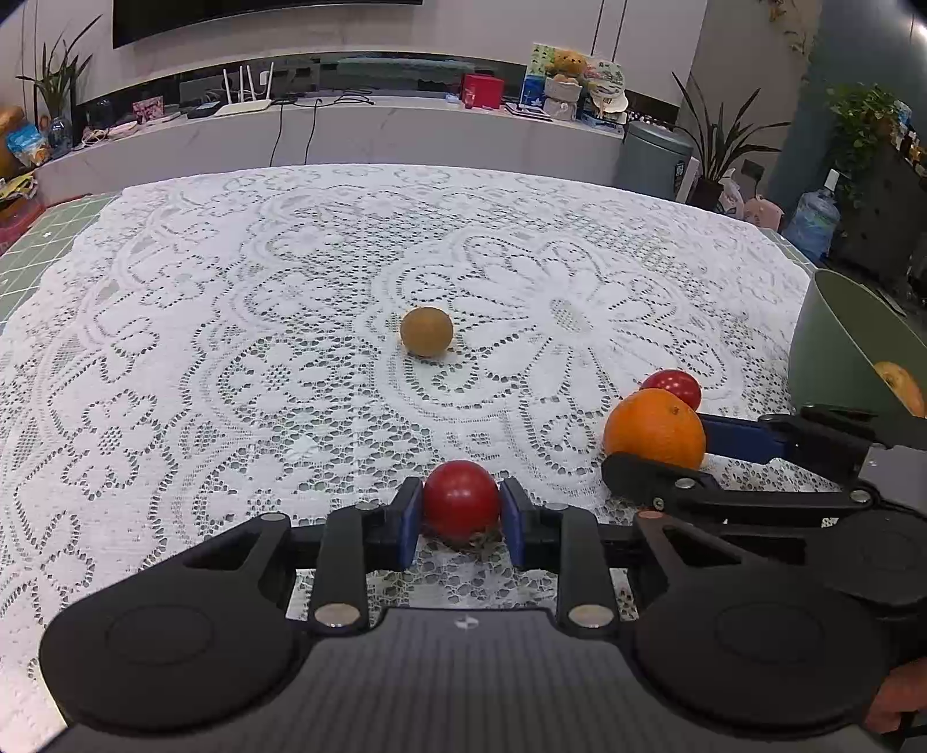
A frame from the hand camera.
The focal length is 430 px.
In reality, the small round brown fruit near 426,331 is 1.1 inches wide.
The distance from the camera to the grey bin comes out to 48.4 inches.
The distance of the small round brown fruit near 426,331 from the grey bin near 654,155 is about 56.5 inches.
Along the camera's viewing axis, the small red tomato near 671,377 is 8.1 inches out.
